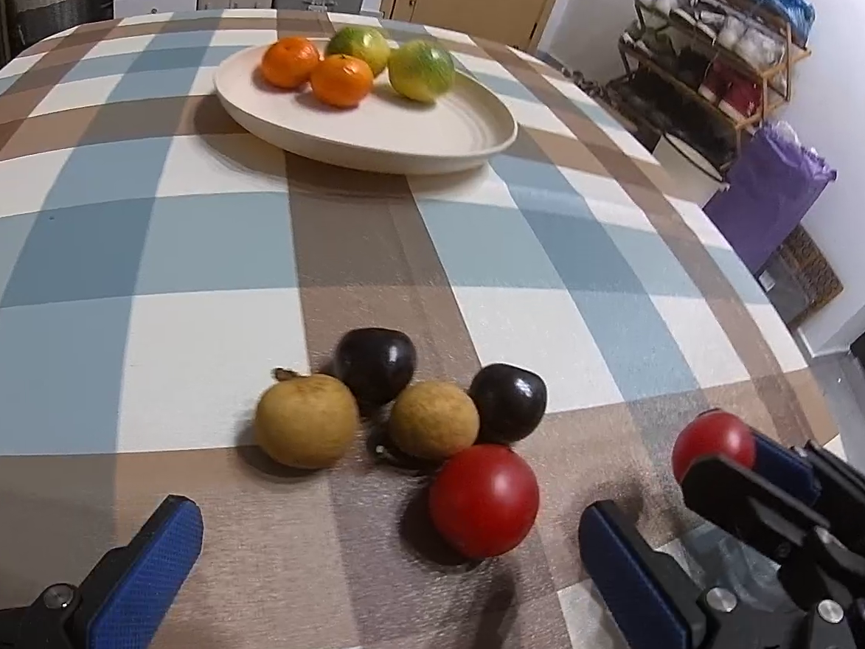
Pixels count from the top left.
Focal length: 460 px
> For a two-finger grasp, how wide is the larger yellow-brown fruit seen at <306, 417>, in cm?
2.9
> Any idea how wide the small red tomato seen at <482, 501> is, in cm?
3.1
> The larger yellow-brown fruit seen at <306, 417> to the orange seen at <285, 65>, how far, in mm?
260
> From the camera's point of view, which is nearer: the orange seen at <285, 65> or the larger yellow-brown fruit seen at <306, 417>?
larger yellow-brown fruit
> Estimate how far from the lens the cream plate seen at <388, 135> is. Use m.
0.260
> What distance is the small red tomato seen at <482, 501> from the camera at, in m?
0.115
